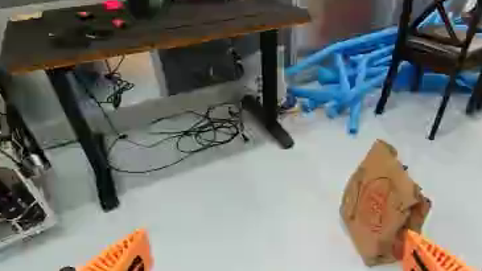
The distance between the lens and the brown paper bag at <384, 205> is 113.8 cm.
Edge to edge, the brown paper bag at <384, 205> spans 32.4 cm.
